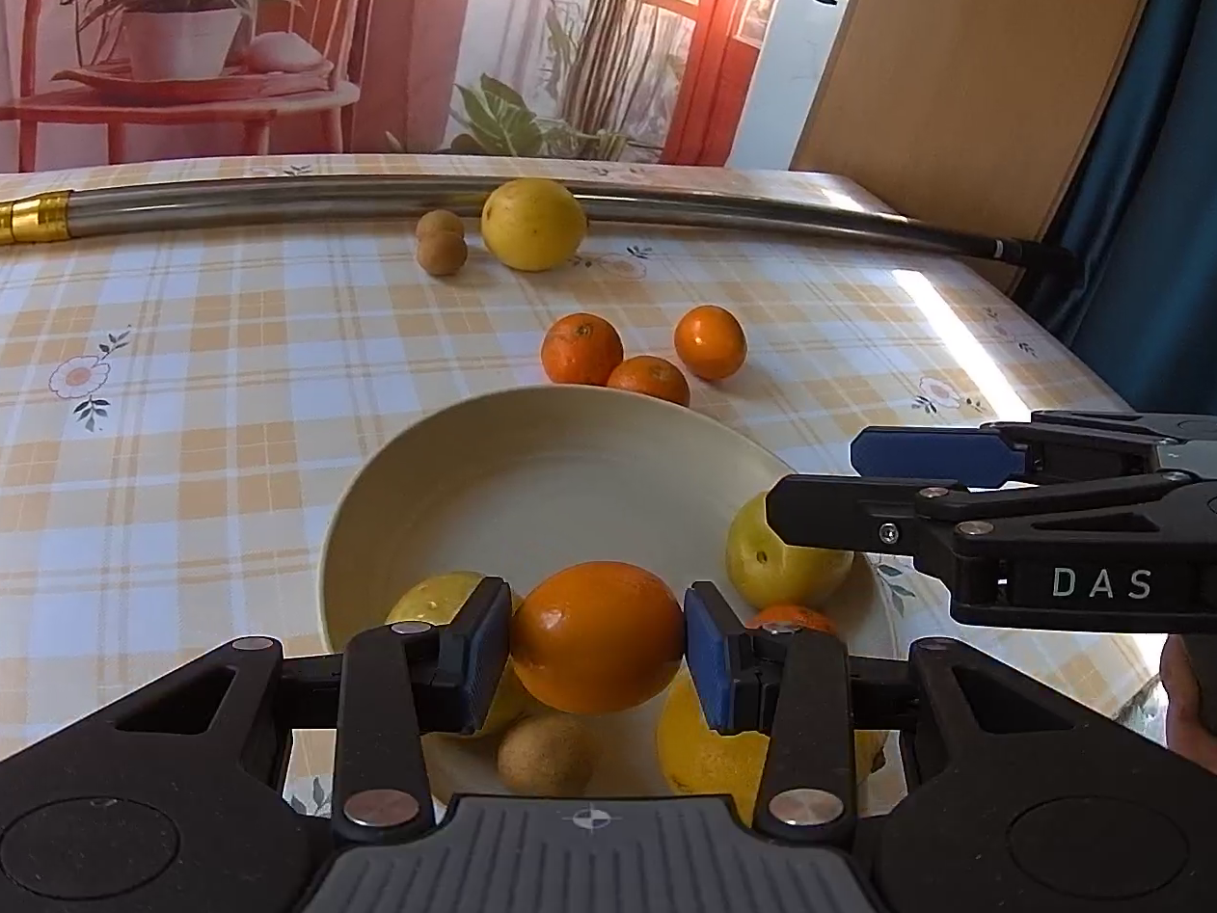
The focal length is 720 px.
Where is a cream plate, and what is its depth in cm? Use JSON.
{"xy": [528, 484], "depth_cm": 28.3}
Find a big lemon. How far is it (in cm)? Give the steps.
Pixel: (534, 223)
Edges: (480, 224), (585, 224)
Size in pixels = 585 − 480 = 105 px
Actual size ≈ 6.0 cm
Depth = focal length × actual size / size in pixels = 720 × 6.0 / 105 = 41.1 cm
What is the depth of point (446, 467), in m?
0.27
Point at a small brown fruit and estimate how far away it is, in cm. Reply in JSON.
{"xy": [550, 753], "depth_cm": 17.9}
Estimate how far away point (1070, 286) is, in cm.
71.1
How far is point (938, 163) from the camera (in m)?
0.73
